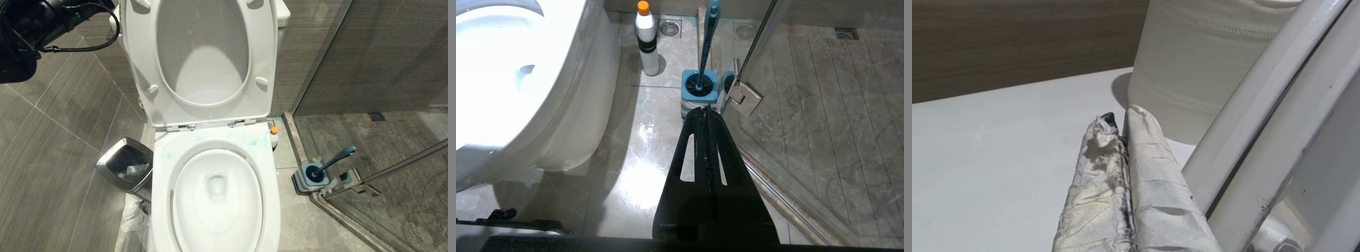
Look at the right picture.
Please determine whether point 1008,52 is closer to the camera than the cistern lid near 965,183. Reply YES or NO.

NO

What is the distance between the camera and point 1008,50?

About 39 centimetres from the camera.

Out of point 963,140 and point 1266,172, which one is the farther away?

Point 963,140 is the farther one.

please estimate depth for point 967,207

Depth: 19 centimetres.

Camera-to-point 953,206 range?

Close to 19 centimetres.

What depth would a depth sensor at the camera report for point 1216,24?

Point 1216,24 sits about 25 centimetres away.

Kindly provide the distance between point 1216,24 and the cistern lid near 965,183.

17 centimetres or so.

